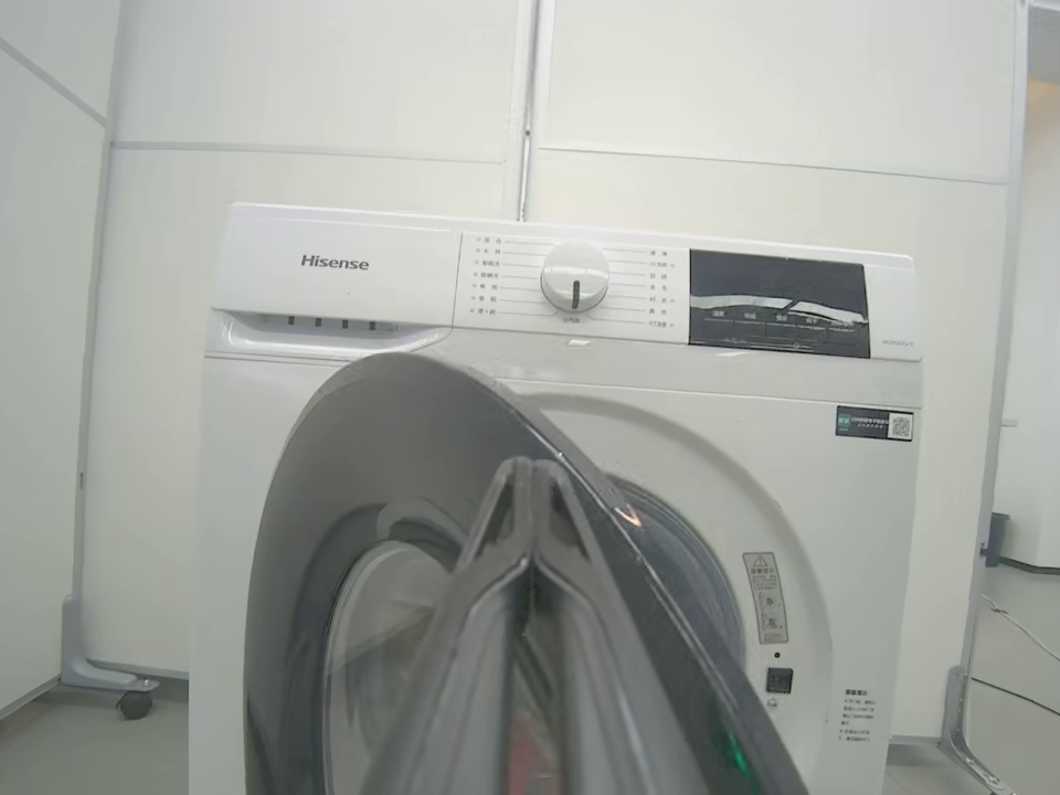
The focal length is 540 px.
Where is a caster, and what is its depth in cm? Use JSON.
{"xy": [134, 705], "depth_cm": 104.4}
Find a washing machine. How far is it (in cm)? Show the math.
Position in the image: (698, 362)
Opposite edges: (199, 498), (910, 530)
Size in pixels = √((910 − 199)² + (530 − 498)²) = 712 px
True size ≈ 60.4 cm
Distance from the camera = focal length × true size / size in pixels = 540 × 60.4 / 712 = 45.8 cm
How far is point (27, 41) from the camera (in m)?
0.810
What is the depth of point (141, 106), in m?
1.008
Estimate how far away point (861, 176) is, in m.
1.012
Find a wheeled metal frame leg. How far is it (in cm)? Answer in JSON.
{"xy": [953, 743], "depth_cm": 106.9}
